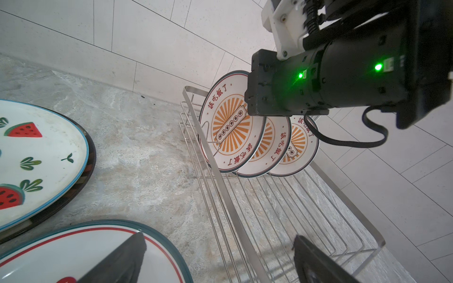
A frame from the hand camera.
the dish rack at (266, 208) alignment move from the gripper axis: right by 0.117 m and down by 0.194 m
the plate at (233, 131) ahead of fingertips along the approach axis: 0.222 m
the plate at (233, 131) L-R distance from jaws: right by 0.031 m
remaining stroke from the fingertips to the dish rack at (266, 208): 0.213 m
